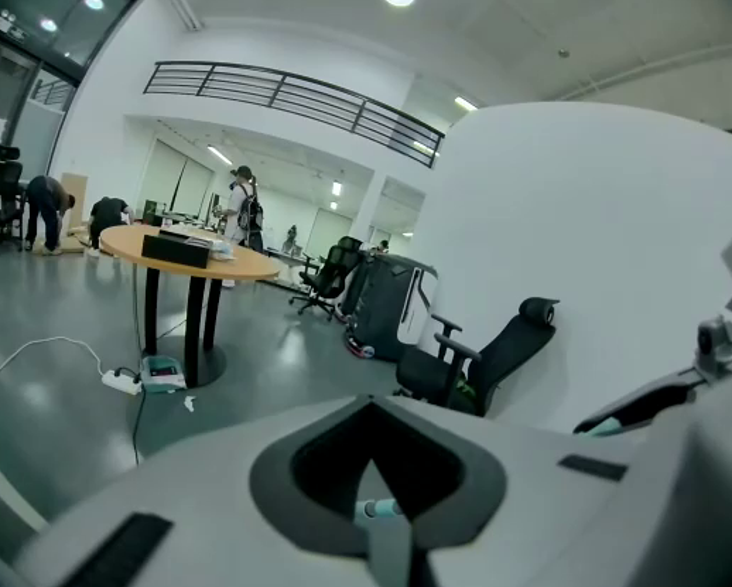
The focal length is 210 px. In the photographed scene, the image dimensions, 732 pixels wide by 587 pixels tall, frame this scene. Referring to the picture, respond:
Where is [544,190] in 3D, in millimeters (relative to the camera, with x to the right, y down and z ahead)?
(1293, -755, 1175)

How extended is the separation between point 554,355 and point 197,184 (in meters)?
7.302

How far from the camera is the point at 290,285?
11.280 feet

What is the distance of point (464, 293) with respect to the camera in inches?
72.46

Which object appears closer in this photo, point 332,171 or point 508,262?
point 508,262

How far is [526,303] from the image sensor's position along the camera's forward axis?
1.131m

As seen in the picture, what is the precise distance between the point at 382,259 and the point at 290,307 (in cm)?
142.6

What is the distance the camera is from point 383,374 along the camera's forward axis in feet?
6.122

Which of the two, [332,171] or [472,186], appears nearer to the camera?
[472,186]

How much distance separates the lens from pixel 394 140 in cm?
315.3

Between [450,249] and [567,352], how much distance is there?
1641 millimetres

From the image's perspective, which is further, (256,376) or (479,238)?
(479,238)

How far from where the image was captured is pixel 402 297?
6.656ft

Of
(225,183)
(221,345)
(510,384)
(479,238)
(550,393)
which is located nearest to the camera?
(550,393)

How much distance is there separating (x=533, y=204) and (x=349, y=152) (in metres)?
2.852

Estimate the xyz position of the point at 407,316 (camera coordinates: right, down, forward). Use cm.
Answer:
(41.1, 22.5, 207.3)

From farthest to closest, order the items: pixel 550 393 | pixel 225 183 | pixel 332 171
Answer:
pixel 225 183 → pixel 332 171 → pixel 550 393

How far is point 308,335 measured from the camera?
2.142m

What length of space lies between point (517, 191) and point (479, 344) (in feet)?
4.272

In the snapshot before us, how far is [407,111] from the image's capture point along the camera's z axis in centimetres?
315.8

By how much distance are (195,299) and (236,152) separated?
4.932 meters

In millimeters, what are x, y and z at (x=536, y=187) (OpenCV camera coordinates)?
(1293, -815, 1257)

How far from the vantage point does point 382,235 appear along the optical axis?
17.717 ft
